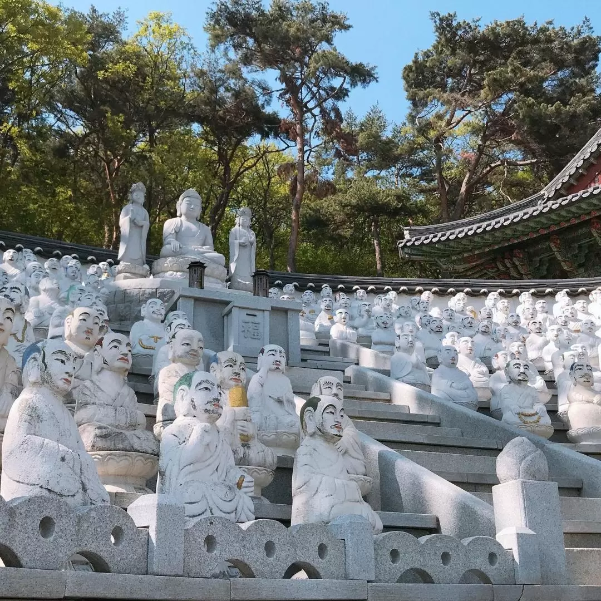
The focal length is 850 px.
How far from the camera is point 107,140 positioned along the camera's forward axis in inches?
1008

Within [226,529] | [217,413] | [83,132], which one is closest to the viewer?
[226,529]

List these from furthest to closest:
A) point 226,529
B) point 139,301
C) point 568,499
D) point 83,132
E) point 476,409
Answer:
point 83,132 > point 139,301 > point 476,409 > point 568,499 > point 226,529

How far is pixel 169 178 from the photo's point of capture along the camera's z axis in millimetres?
26531

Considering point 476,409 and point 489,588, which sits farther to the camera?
point 476,409

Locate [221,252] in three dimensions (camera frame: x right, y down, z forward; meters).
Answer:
(-2.76, -1.67, 29.69)

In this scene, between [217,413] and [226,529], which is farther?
[217,413]

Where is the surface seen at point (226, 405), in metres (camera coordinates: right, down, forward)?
(-0.54, 0.77, 6.21)

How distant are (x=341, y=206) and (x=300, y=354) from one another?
15949mm

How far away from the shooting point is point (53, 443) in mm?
4492

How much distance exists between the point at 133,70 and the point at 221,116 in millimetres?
3096

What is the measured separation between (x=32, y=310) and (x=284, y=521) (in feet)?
22.1

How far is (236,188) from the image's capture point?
102 feet

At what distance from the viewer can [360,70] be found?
2703 cm

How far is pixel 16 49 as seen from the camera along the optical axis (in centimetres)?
2370

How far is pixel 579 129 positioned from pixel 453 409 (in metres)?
18.9

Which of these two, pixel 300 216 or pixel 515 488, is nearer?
pixel 515 488

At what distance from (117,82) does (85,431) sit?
74.6ft

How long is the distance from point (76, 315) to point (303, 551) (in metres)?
3.24

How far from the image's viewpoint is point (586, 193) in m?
18.0

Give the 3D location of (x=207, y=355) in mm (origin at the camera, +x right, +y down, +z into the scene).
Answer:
(-997, 592, 9133)

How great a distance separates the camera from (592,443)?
880 cm

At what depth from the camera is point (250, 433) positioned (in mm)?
6238
